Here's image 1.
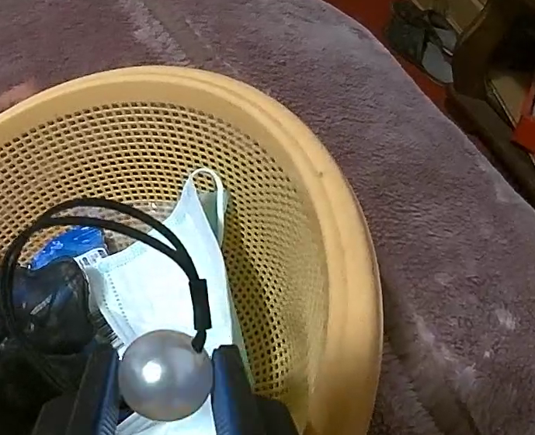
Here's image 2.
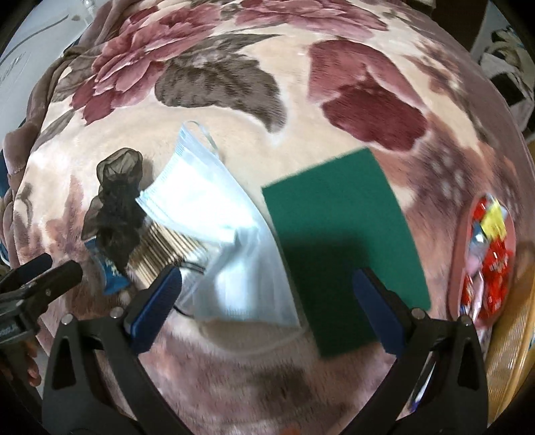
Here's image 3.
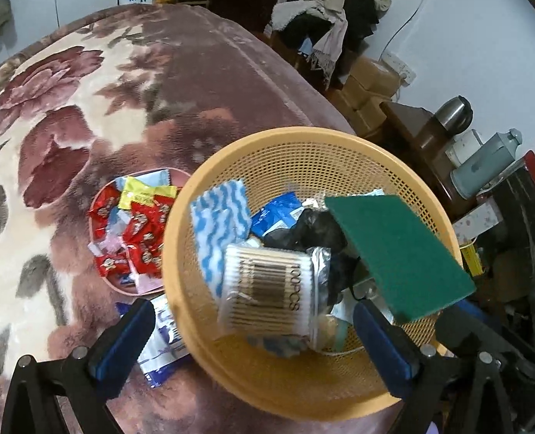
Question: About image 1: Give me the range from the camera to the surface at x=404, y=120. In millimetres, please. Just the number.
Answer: 350

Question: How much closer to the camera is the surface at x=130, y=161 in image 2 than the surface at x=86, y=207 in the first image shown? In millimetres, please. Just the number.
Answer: 105

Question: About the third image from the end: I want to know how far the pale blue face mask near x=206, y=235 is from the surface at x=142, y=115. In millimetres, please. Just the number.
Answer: 72

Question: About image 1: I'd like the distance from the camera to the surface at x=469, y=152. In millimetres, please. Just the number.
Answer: 345

